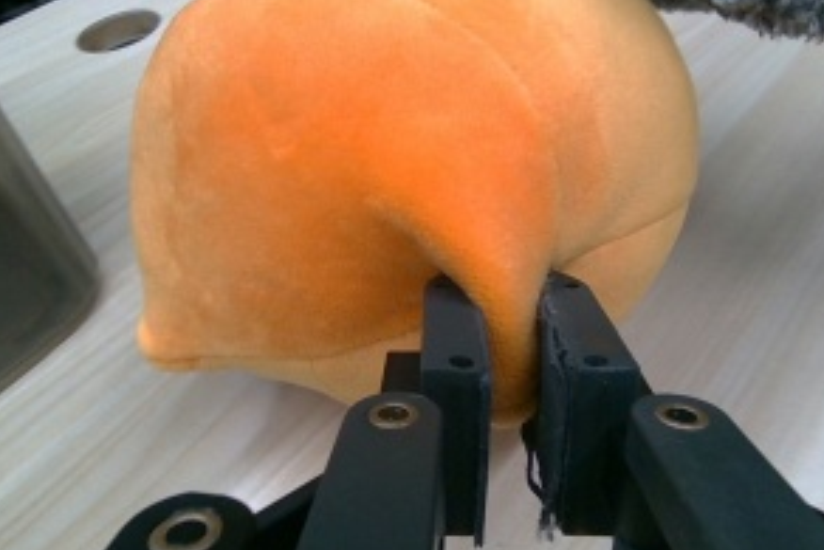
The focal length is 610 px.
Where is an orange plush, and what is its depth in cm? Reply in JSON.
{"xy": [416, 162], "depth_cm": 8.3}
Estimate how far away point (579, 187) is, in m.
0.092
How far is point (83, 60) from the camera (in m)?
0.341
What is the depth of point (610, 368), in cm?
7.0
